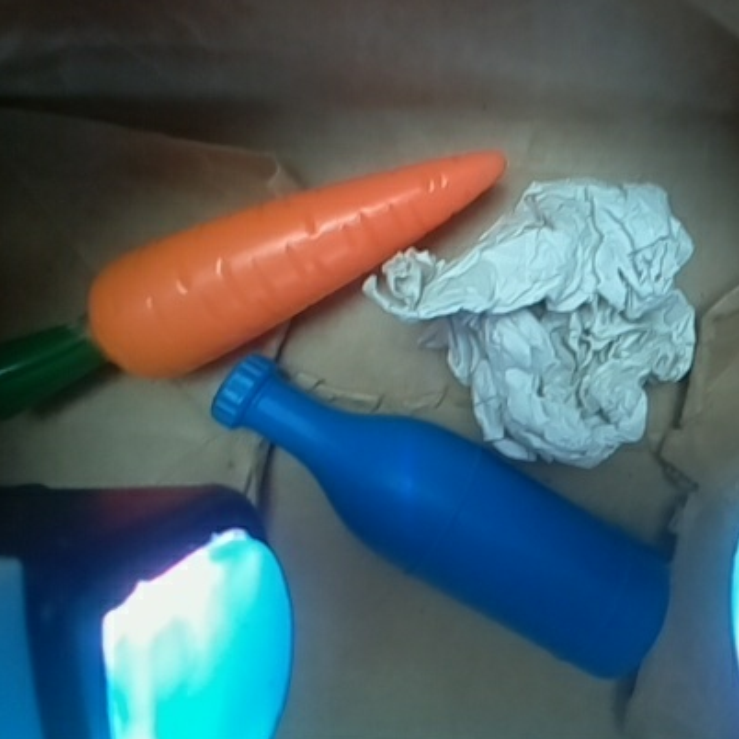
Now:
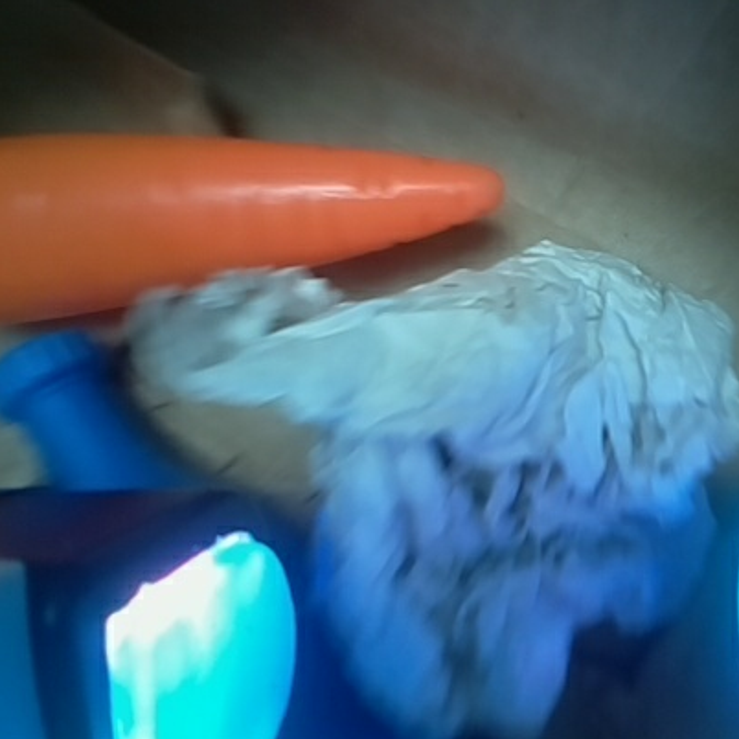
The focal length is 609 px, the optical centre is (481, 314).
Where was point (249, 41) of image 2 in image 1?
[278, 117]
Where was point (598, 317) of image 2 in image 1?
[591, 214]
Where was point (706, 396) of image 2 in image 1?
[665, 233]
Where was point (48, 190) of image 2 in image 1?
[218, 260]
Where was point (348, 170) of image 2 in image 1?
[414, 180]
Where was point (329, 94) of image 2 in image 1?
[349, 135]
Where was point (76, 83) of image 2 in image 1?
[158, 188]
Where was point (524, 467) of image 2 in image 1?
[582, 308]
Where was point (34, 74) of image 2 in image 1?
[118, 192]
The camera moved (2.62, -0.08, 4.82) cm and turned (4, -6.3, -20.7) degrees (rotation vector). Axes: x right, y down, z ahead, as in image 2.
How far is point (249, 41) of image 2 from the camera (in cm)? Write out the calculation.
In image 1: (278, 117)
Lens distortion: small
Without the rotation = (278, 117) rotated by (-4, 6.3, 20.7) degrees = (423, 122)
Parallax in x = 423 - 249 = 174 px
Pixels from centre = 423 - 481 = -58 px
Depth = (focal length * move right - pixels from centre * move ahead) / parallax = (609 * 2.62 - (-58) * 4.82) / 174 = (1595.58 - (-279.56)) / 174 = 1875.14 / 174 = 10.8 cm
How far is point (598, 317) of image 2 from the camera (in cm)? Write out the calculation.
In image 1: (591, 214)
Lens distortion: small
Without the rotation = (591, 214) rotated by (-4, 6.3, 20.7) degrees = (681, 312)
Parallax in x = 681 - 598 = 83 px
Pixels from centre = 681 - 481 = 200 px
Depth = (focal length * move right - pixels from centre * move ahead) / parallax = (609 * 2.62 - 200 * 4.82) / 83 = (1595.58 - 964) / 83 = 631.58 / 83 = 7.6 cm
